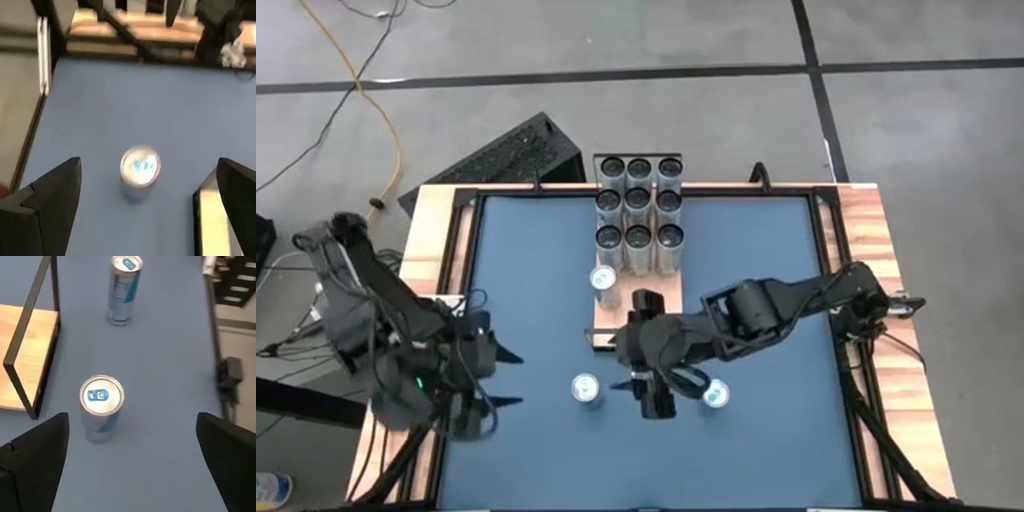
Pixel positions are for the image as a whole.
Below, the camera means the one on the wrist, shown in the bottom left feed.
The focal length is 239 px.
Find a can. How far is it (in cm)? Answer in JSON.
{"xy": [100, 405], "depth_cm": 31.6}
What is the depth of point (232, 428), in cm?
8.6
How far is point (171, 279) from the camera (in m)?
0.636
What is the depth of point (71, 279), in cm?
59.9
